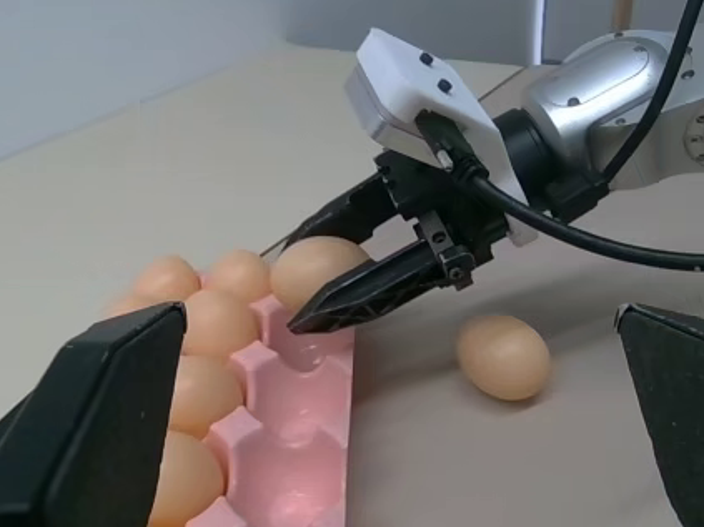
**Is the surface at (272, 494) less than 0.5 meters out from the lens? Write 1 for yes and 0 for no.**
1

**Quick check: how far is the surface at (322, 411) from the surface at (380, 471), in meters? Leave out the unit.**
0.036

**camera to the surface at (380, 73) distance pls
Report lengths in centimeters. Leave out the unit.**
23.7

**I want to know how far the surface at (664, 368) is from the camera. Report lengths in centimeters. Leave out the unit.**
9.1

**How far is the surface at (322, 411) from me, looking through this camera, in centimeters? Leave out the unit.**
27.8

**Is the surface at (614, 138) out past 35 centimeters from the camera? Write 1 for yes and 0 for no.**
0

